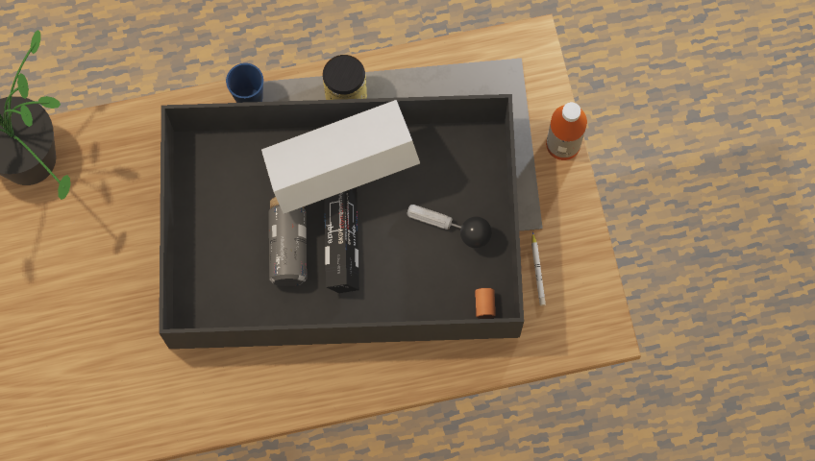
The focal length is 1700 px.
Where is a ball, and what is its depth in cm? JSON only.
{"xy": [476, 231], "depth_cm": 288.7}
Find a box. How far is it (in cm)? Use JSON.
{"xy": [339, 157], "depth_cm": 283.9}
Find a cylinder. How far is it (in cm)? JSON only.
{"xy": [485, 303], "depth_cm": 288.6}
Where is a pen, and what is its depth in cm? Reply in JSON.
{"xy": [538, 272], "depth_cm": 293.0}
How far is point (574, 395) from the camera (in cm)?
382.6
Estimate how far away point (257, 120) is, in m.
2.97
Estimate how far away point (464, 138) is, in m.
3.00
